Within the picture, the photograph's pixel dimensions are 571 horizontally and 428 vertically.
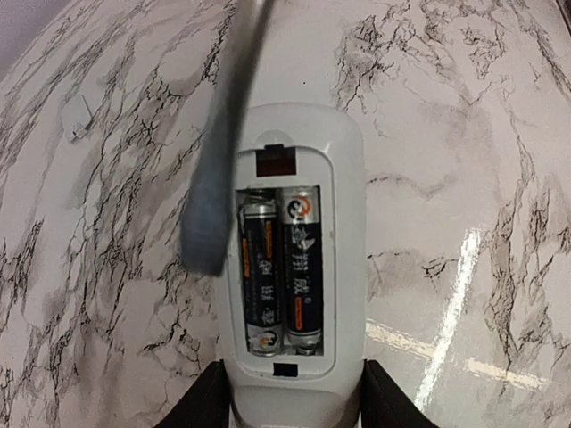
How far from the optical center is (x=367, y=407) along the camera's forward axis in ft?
0.26

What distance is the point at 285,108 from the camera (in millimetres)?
75

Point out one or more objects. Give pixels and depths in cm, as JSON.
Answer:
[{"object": "white remote control", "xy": [348, 223], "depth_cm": 7.5}]

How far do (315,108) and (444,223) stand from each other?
107mm

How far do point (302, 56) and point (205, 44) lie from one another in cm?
8.4

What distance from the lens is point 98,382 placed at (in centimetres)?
13.5

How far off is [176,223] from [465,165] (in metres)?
0.17

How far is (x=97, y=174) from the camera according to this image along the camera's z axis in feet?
0.59

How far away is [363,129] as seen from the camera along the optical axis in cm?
16.8

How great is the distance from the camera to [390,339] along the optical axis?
0.13 m

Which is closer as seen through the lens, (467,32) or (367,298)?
(367,298)

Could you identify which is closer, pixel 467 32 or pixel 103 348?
pixel 103 348

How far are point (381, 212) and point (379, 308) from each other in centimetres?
4.9

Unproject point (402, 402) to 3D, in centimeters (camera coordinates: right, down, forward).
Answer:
(2.9, 4.7, 6.4)

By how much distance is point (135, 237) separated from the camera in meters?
0.16

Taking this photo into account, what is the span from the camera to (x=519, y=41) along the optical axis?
18.6cm

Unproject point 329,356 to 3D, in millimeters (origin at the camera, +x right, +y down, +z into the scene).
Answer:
(11, 37, 76)
